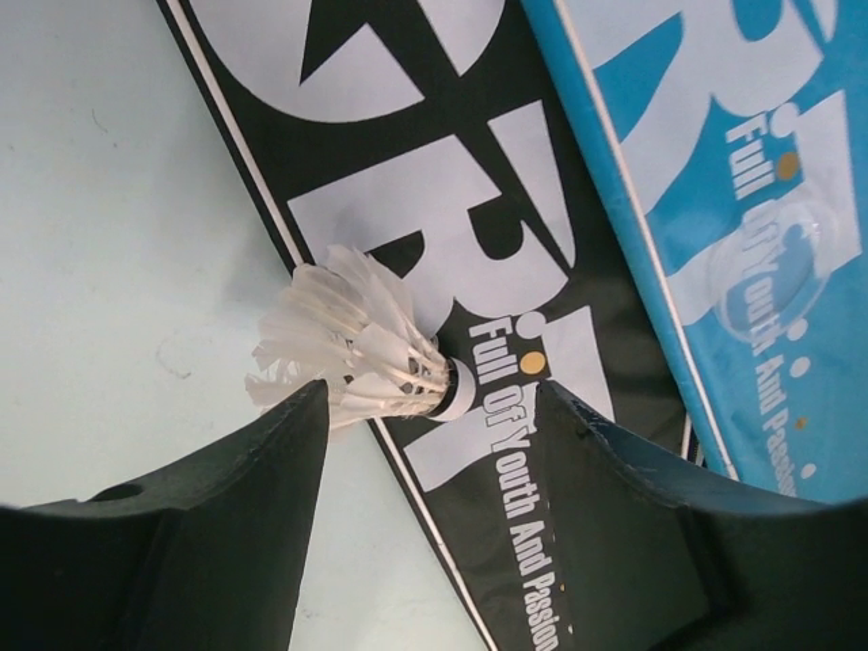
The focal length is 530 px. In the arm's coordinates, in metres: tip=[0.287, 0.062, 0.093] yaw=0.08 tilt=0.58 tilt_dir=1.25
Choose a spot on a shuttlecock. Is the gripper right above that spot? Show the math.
Shuttlecock: at (342, 328)
Where the gripper would land: (408, 348)
Error right in the image ≈ -0.021 m
Error up in the image ≈ 0.007 m
Image right, in the arm's axes = (cos(yaw), sin(yaw)) = (cos(0.08), sin(0.08)) = (0.997, 0.080)
Image up, in the arm's axes = (-sin(yaw), cos(yaw)) = (-0.080, 0.997)
Move = error right × image right + error up × image up = -0.021 × (0.997, 0.080) + 0.007 × (-0.080, 0.997) = (-0.021, 0.005) m
Goal = tip + move = (0.287, 0.062) + (-0.021, 0.005) = (0.266, 0.067) m
Length of the move = √((-0.021)² + 0.005²) = 0.022 m
Lined up (within 0.02 m)? 0.022 ≥ 0.02, so no
